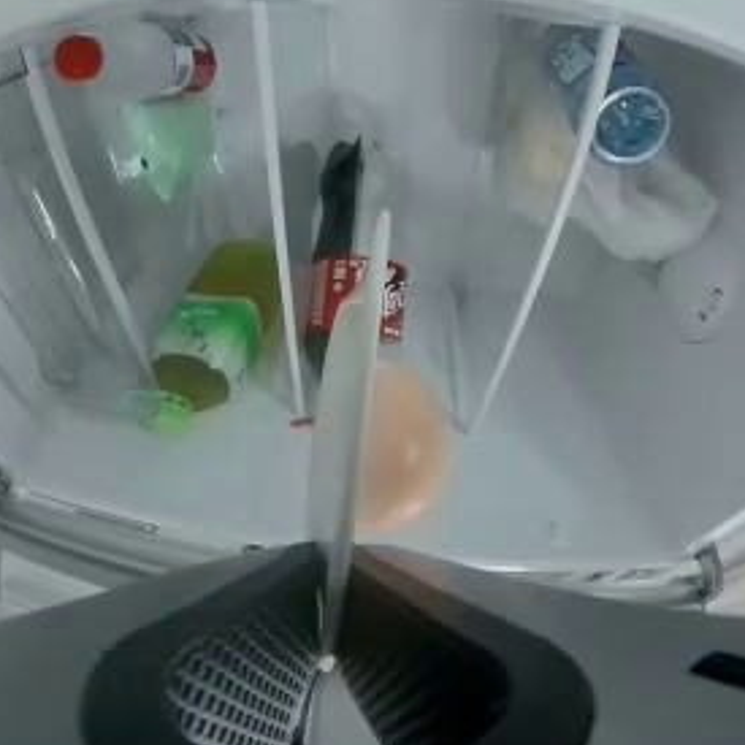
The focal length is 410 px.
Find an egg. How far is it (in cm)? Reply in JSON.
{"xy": [405, 448], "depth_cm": 12.8}
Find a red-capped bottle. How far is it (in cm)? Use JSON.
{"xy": [139, 66], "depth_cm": 28.8}
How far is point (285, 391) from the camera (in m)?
0.497
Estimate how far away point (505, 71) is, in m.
0.392
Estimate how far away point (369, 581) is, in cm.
9.1
